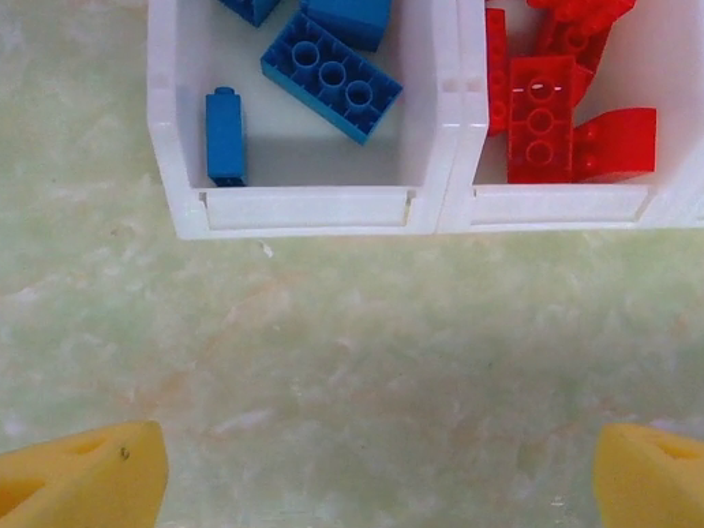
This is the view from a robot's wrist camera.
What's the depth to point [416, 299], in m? About 0.288 metres from the camera.
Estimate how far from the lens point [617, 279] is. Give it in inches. It's about 11.9 inches away.
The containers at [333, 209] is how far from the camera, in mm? That's 244 millimetres.
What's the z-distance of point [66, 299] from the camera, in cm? It's about 26.8 centimetres away.
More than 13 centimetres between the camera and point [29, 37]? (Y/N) Y
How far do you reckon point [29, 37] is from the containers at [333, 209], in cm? Looks like 17.9 centimetres.
